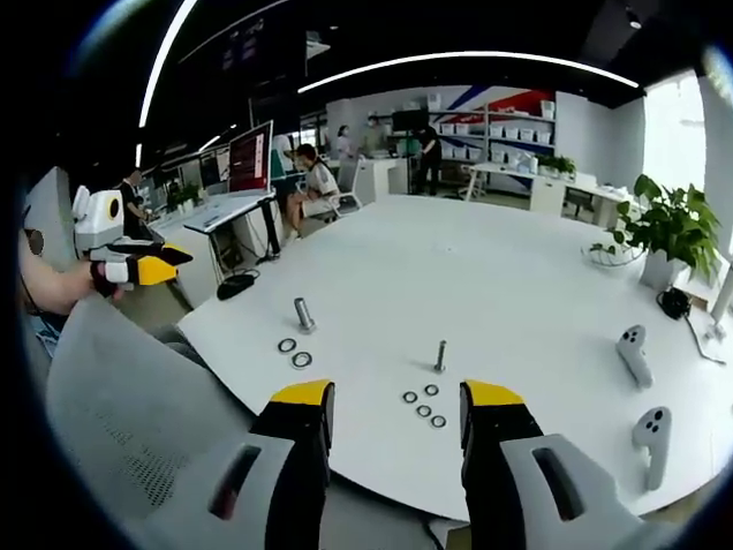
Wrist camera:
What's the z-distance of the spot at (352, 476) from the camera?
Approximately 0.2 m.

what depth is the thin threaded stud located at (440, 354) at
0.3 m or so.

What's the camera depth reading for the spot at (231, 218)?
About 0.6 m from the camera.

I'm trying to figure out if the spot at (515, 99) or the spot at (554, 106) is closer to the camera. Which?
The spot at (554, 106) is nearer the lens.

